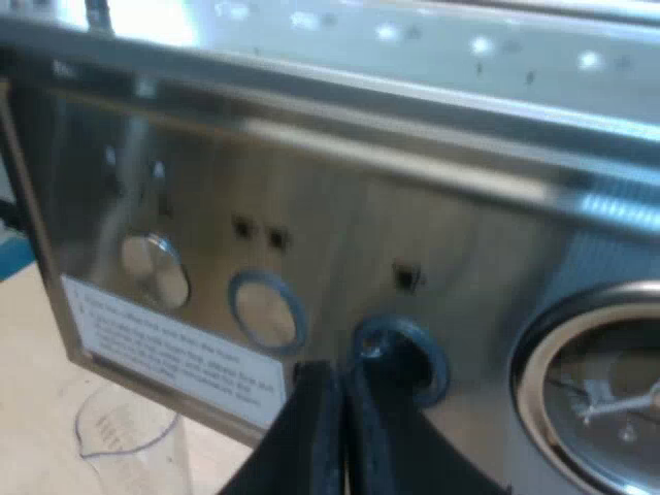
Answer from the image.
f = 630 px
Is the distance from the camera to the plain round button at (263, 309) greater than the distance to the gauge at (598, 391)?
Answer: yes
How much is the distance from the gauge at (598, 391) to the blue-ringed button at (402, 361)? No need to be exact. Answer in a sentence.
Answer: It comes to 34 mm.
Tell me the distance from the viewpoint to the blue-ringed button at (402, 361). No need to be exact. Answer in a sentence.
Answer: The blue-ringed button at (402, 361) sits about 119 mm away.
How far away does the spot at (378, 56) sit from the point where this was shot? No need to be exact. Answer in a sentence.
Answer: The depth is 105 mm.
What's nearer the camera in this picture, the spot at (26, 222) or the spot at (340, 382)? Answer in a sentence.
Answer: It looks like the spot at (340, 382) is nearer.
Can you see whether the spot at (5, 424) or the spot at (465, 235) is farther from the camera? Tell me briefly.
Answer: The spot at (5, 424).
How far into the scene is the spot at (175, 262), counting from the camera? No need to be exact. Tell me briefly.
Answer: About 138 mm.
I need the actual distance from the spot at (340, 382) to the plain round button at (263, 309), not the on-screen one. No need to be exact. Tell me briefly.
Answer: Best guess: 29 mm.
